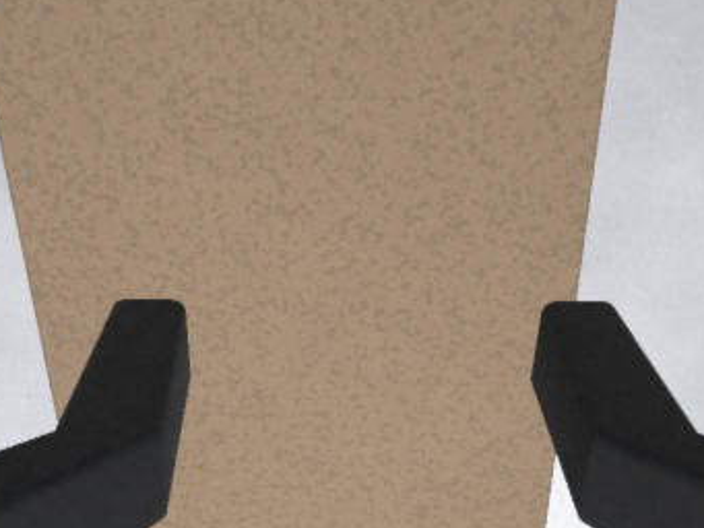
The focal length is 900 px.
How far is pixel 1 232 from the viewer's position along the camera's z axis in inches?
8.62

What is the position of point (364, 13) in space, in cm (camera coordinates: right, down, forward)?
(0.2, -3.5, 12.6)

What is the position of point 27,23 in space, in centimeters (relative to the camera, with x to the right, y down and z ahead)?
(-4.6, -3.4, 12.4)

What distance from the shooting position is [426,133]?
0.14 meters

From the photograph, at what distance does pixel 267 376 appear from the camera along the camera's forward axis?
0.16 m

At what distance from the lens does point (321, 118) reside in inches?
5.28

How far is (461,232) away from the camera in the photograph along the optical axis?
5.74 inches

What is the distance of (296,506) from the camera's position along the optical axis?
175 mm

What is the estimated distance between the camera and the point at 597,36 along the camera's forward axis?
0.428ft

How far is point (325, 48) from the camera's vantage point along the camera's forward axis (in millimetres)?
129
